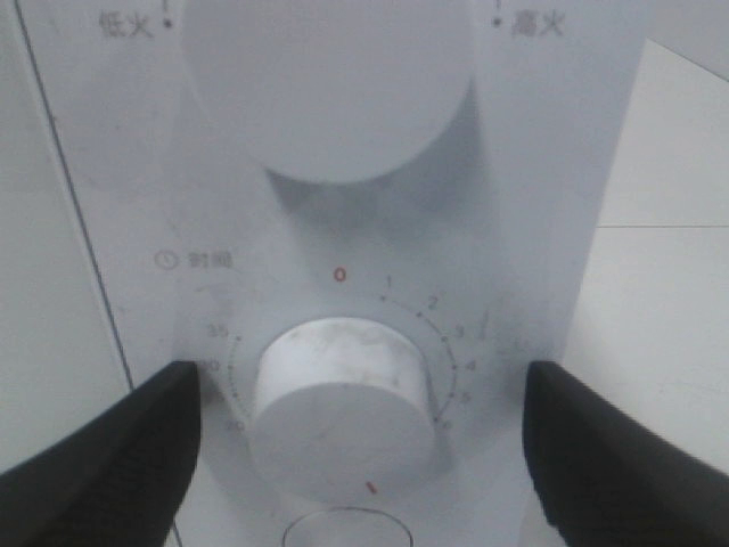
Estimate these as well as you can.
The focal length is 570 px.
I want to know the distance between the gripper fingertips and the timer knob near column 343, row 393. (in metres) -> Roughly 0.019 metres.
